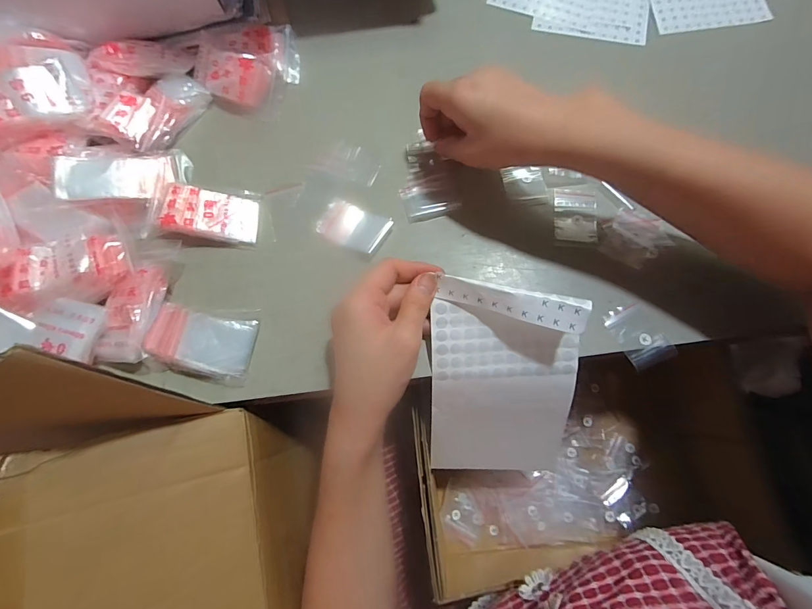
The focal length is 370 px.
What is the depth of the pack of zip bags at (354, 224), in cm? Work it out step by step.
Opposite edges: (321, 215), (384, 240)
True span: about 6.5 cm
Apparent span = sqrt((384 - 321)^2 + (240 - 215)^2) = 68 px
Depth = focal length * true span / apparent span = 370 * 6.5 / 68 = 35.4 cm
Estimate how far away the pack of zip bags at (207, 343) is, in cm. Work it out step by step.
Opposite edges: (147, 332), (252, 355)
True span: about 9.2 cm
Apparent span = sqrt((252 - 147)^2 + (355 - 332)^2) = 107 px
Depth = focal length * true span / apparent span = 370 * 9.2 / 107 = 31.8 cm
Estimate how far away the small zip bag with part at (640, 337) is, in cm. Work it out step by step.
Opposite edges: (617, 307), (659, 362)
True span: about 5.9 cm
Apparent span = sqrt((659 - 617)^2 + (362 - 307)^2) = 69 px
Depth = focal length * true span / apparent span = 370 * 5.9 / 69 = 31.6 cm
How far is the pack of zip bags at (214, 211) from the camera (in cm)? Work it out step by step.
Opposite edges: (160, 205), (258, 224)
True span: about 9.6 cm
Apparent span = sqrt((258 - 160)^2 + (224 - 205)^2) = 100 px
Depth = focal length * true span / apparent span = 370 * 9.6 / 100 = 35.5 cm
